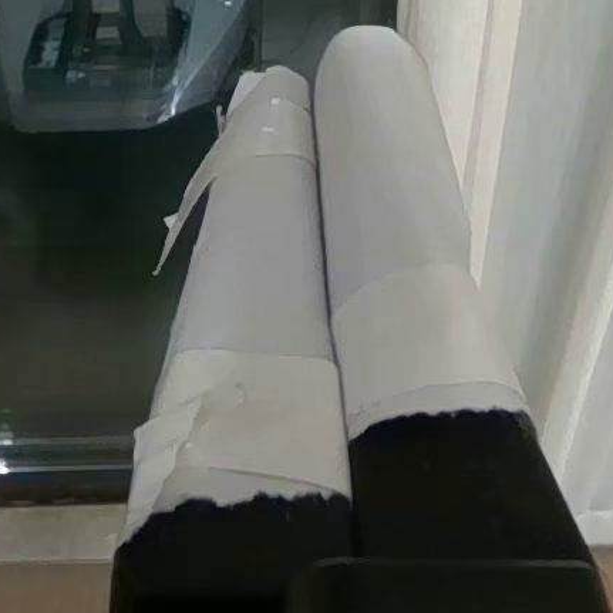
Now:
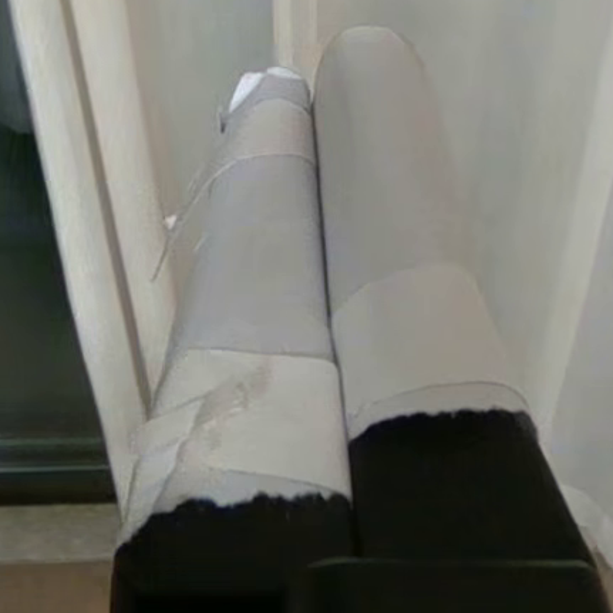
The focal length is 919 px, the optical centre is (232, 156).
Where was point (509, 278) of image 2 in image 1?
out of view
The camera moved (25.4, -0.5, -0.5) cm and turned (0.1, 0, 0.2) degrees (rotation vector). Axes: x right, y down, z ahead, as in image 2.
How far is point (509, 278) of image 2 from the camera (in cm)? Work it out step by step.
In image 1: out of view, so can't triangulate
Depth by eye ≈ 81.5 cm
